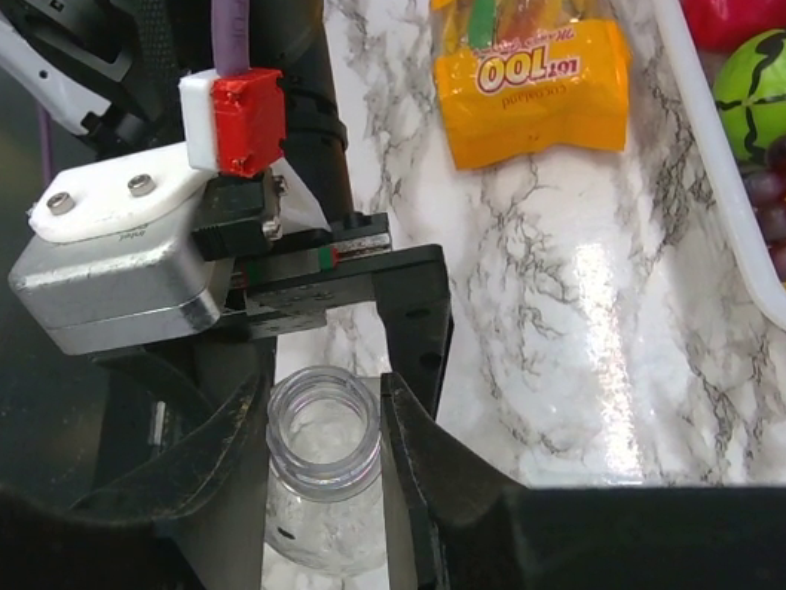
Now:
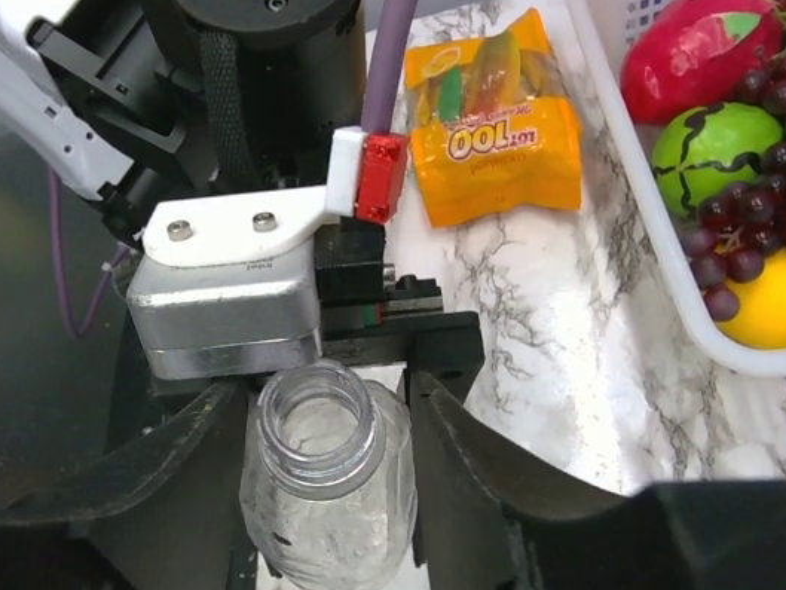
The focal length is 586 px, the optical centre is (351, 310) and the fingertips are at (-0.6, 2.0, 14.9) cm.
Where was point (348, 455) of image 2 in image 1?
[356, 463]
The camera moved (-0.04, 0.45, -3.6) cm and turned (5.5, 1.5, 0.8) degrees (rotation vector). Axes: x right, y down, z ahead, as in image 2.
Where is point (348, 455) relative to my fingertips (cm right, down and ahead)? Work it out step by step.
In image 1: (356, 463)
Lens distortion: small
With the camera's turn undone = (356, 463) rotated by (-5.5, -1.5, -0.8) degrees = (343, 525)
Disparity in y = 525 − 455 = 70 px
Pixels from centre = 525 − 310 = 215 px
Depth = (focal length × move down − pixels from centre × move ahead) ÷ disparity = (586 × 0.45 − 215 × (-3.6)) ÷ 70 = (263.7 − (-774)) ÷ 70 = 1037.7 ÷ 70 = 14.8 cm
Right of the camera = (x − centre x) × depth ÷ focal length = (348 − 351) × 14.8 ÷ 586 = -0.1 cm
Down from the camera = (y − centre y) × depth ÷ focal length = (455 − 310) × 14.8 ÷ 586 = 3.7 cm
From the fingertips = (right, down, depth) − fingertips = (-0.1, 3.7, 14.8) − (-0.6, 2.0, 14.9) = (0.5, 1.7, -0.1) cm
Would closing now pinch that exact spot? maybe
